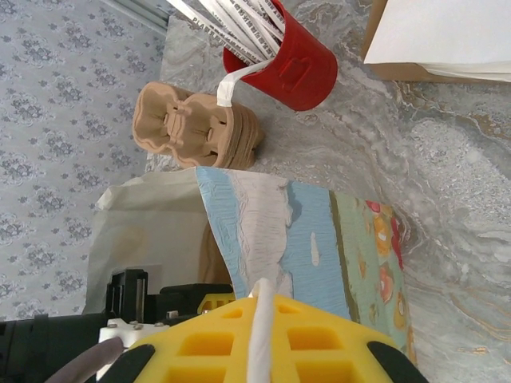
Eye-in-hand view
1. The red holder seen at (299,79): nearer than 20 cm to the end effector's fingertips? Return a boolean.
False
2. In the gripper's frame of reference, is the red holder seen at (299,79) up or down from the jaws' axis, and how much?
3.6 cm up
